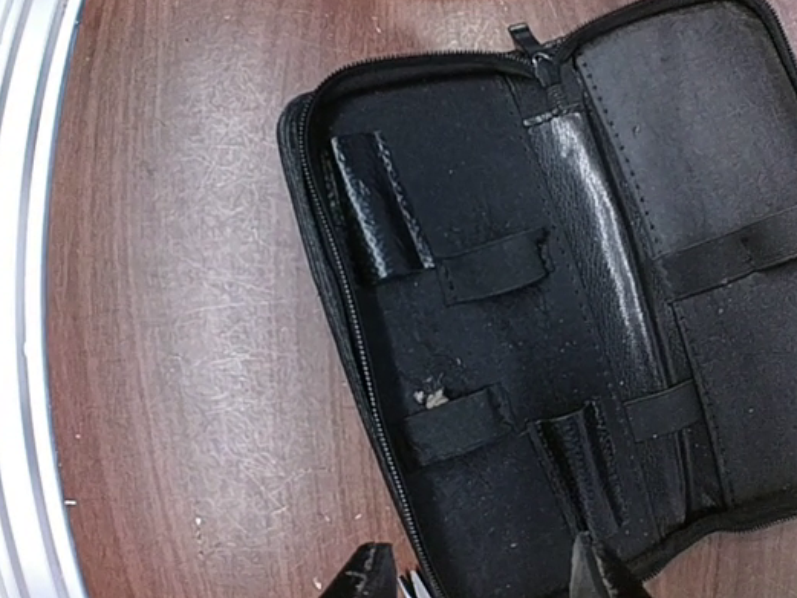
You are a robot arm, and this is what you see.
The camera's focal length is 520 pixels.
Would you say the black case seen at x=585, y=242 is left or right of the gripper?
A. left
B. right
B
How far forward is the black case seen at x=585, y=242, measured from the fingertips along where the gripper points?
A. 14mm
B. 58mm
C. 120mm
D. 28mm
C
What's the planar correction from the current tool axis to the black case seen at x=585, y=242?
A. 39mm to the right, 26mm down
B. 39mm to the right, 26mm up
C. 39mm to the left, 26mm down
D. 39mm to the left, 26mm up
B
